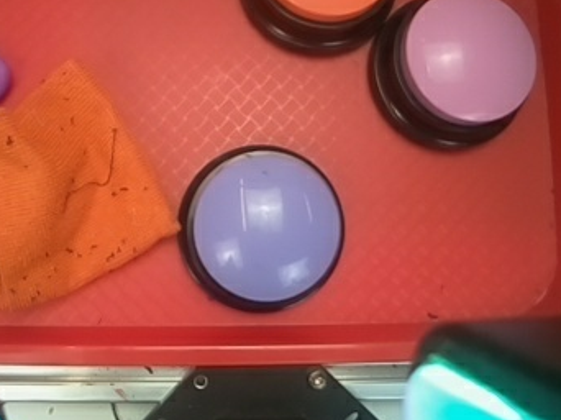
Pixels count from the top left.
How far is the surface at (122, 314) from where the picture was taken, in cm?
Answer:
28.0 centimeters
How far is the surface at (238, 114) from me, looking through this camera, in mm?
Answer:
297 millimeters
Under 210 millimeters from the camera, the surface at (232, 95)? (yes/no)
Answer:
no
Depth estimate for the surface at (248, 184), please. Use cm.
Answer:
26.2 centimeters
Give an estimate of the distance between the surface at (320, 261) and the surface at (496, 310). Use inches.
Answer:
4.4 inches
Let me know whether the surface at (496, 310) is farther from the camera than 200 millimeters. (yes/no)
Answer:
yes
